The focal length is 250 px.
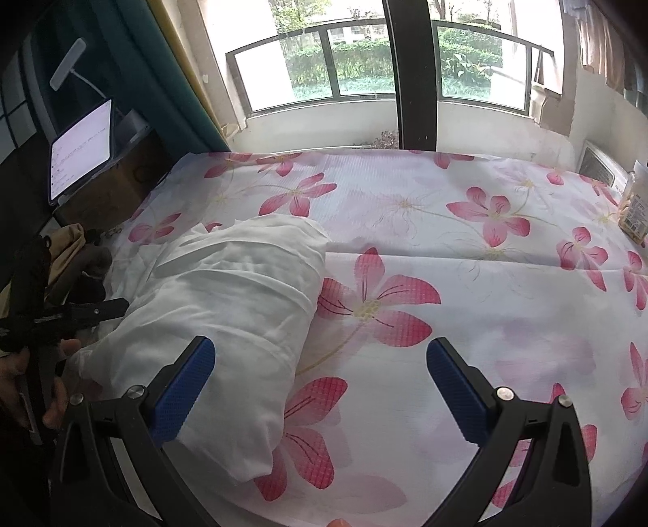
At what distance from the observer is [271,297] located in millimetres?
149

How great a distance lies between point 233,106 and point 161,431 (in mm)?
2146

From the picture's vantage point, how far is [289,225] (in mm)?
188

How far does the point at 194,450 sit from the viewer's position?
0.284 feet

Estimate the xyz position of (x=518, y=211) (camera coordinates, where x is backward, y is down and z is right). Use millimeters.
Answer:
(-228, -69, 238)

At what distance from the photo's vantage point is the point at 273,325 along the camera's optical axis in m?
0.142

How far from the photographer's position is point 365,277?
21.8 cm

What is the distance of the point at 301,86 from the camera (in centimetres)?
155.4

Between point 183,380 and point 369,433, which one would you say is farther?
point 369,433

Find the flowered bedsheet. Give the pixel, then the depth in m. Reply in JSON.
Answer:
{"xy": [465, 283], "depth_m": 0.190}

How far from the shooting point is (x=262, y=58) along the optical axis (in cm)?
138.2

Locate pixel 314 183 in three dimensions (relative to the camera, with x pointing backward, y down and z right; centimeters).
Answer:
(-34.2, -12.2, -1.0)

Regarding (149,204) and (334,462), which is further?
(149,204)

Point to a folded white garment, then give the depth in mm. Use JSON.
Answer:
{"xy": [227, 300], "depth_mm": 140}

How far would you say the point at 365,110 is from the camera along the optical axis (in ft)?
4.983

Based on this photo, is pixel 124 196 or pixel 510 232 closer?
pixel 510 232

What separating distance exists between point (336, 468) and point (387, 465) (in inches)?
1.31

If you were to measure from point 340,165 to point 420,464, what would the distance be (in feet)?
1.244

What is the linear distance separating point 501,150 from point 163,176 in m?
2.079
